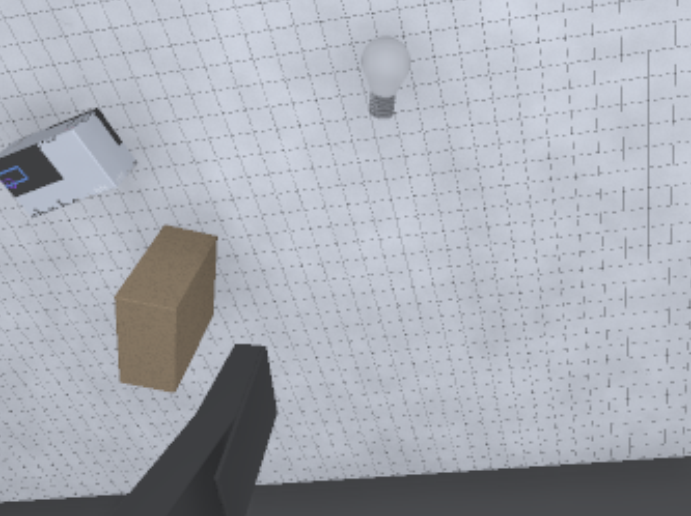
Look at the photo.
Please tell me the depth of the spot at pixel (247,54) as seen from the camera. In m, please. 0.382 m
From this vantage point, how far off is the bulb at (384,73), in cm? 34.6 cm
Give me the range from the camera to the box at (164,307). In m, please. 0.403 m
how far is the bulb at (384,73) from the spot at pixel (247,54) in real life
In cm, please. 8.3 cm
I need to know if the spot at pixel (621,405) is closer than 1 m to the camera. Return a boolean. true
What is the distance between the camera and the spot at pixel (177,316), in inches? 16.1 in
